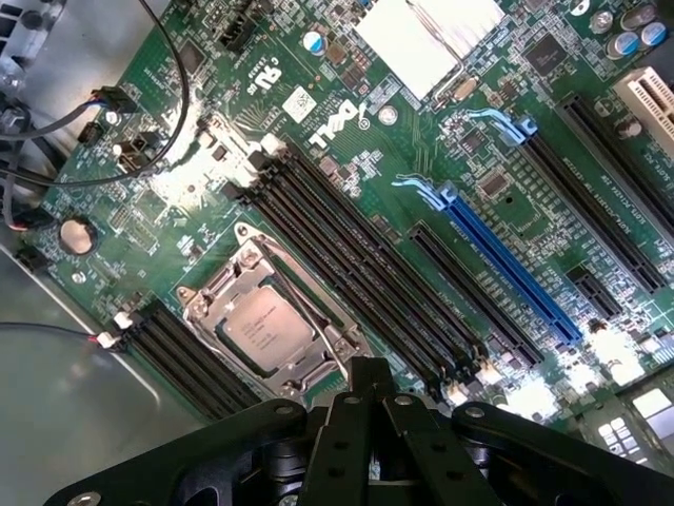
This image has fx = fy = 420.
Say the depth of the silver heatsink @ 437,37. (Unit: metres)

Approx. 0.168 m.

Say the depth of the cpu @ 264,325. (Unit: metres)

Approx. 0.227 m.

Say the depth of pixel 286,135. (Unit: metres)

Approx. 0.201 m.

